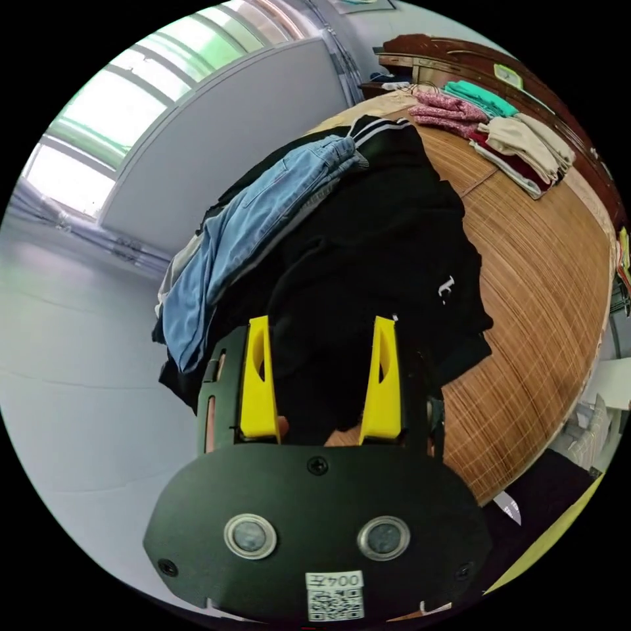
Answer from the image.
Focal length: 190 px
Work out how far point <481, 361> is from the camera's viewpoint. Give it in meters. About 0.369 m
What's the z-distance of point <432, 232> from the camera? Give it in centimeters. About 36.6 cm
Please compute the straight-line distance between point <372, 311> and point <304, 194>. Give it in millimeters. About 283 mm
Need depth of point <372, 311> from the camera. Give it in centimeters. About 39.3 cm
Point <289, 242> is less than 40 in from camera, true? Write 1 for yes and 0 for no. 1
